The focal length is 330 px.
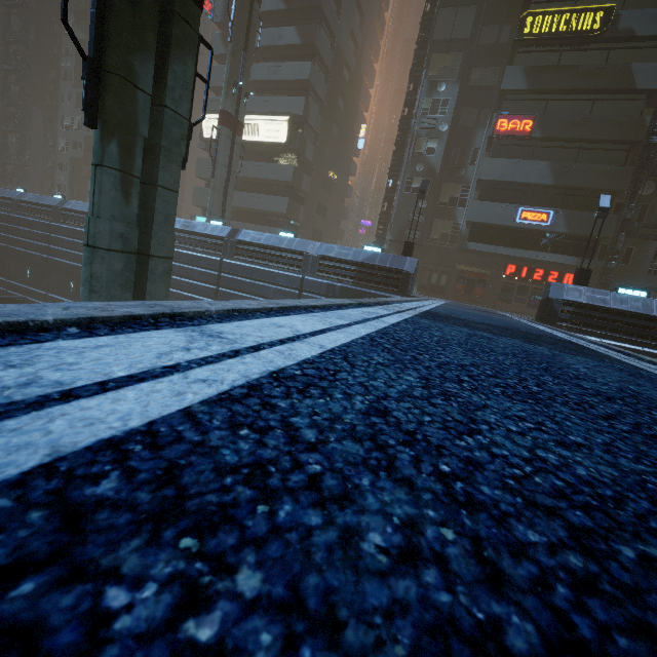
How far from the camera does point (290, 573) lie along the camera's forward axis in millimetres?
438

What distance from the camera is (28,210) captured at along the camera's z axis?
96.9 ft

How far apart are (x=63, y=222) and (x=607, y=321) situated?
3846 cm

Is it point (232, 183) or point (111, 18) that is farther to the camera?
point (232, 183)

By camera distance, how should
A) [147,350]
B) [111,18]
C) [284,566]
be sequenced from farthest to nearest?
[111,18]
[147,350]
[284,566]

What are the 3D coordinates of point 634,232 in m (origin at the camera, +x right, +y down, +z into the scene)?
(20.49, -6.42, 21.97)

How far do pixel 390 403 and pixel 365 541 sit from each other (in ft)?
2.08

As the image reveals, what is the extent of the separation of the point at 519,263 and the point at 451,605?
99.6ft

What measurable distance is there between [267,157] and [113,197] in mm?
30413

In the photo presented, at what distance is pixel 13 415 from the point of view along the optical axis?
66 centimetres

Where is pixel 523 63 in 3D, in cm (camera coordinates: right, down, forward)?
(1349, -1840, 2278)

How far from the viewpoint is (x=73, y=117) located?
4597 cm

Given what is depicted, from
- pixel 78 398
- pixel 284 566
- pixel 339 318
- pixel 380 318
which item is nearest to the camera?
pixel 284 566

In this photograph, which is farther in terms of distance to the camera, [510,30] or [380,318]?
[510,30]

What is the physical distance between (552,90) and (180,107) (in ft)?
84.2

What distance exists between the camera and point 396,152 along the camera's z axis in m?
28.9

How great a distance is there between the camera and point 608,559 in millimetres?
583

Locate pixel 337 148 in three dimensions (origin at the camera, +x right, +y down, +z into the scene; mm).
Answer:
(1036, -21389, 39000)

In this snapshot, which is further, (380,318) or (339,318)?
(380,318)

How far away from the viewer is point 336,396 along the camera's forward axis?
1.09 m

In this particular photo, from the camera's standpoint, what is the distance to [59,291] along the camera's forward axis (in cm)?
2817

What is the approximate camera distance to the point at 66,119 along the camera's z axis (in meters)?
46.5

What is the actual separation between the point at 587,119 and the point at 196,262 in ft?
90.1
